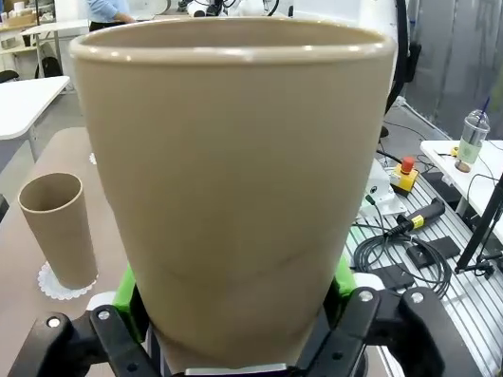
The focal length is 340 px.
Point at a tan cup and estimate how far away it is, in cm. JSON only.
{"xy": [234, 127], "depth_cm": 5.9}
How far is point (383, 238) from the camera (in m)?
0.73
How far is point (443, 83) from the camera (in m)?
3.05
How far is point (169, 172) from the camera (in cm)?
6.4
